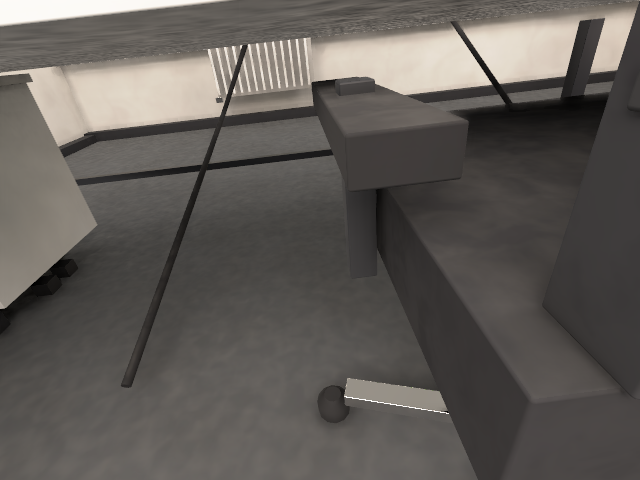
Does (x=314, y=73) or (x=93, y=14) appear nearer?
(x=93, y=14)

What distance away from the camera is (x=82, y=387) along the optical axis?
838mm

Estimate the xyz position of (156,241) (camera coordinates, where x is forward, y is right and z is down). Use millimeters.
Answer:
(1493, -744, 7)

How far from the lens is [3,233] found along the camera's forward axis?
1.02m

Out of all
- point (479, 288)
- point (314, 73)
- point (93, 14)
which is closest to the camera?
point (479, 288)

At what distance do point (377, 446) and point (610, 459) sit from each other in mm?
590

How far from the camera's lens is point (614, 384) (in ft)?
0.39

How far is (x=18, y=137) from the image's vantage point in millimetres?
1114

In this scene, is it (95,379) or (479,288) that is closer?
(479,288)

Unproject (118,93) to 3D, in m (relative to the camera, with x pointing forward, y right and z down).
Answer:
(3.660, -2.249, -1.635)

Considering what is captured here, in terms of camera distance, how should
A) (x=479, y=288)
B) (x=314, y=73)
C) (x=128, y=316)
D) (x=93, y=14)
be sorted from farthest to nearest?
(x=314, y=73), (x=128, y=316), (x=93, y=14), (x=479, y=288)

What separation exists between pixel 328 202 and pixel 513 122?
124.3cm

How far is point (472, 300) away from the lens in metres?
0.16

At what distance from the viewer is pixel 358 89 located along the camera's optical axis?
26.9cm

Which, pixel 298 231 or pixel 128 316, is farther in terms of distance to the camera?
pixel 298 231

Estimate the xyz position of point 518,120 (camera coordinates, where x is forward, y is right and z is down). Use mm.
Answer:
(463, 280, -169)

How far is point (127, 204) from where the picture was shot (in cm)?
193.8

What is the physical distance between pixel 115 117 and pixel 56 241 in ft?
10.60

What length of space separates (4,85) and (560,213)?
61.60 inches

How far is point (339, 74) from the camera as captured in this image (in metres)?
3.73

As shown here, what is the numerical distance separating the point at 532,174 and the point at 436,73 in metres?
4.15

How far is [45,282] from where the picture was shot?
1192 millimetres

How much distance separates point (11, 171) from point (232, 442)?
1.12 m
